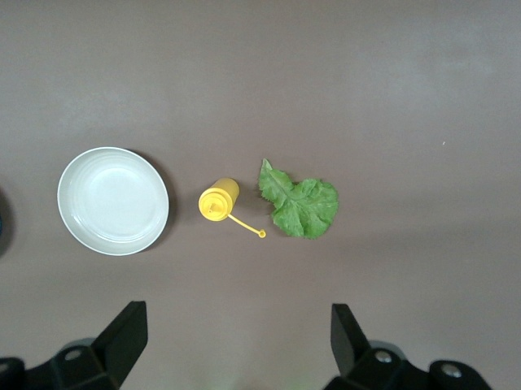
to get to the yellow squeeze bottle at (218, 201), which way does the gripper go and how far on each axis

Left by 1.8 inches; up by 0.9 inches; forward by 10.5 inches

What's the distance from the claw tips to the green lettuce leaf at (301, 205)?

16.2 inches

